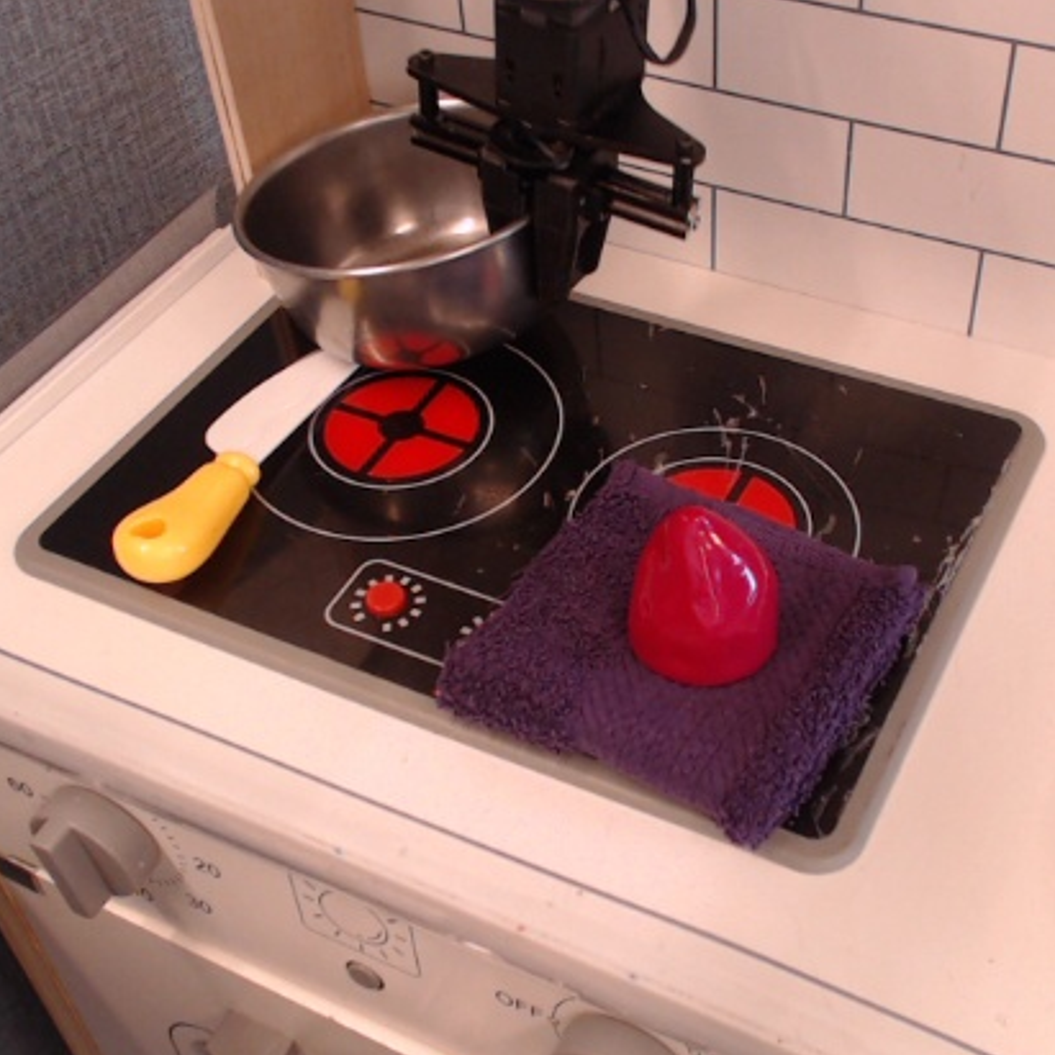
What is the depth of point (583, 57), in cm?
46.5
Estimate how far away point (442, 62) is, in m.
0.499
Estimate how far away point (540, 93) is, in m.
0.472
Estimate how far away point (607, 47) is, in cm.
47.6
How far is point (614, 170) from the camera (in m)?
0.495
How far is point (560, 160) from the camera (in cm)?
49.7
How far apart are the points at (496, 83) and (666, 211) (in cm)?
6.5
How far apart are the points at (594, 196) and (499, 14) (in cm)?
6.3
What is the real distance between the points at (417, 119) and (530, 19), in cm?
6.9
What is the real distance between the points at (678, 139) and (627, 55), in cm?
3.7
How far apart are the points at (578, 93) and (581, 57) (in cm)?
1.1
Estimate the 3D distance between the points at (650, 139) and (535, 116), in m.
0.036
